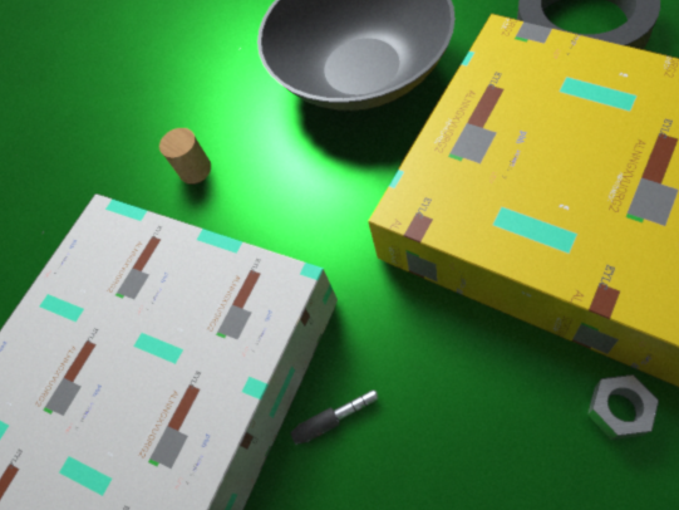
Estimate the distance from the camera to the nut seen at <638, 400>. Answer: 34.0 cm
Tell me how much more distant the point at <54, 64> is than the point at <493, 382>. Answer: 22.1 cm
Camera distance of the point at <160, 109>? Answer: 53.6 cm
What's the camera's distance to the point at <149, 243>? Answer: 40.3 cm
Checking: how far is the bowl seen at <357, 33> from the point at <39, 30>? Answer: 35.2 cm
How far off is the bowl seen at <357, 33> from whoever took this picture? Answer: 53.1 cm
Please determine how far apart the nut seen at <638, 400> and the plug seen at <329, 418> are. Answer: 18.7 cm
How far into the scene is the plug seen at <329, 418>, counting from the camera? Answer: 36.7 cm
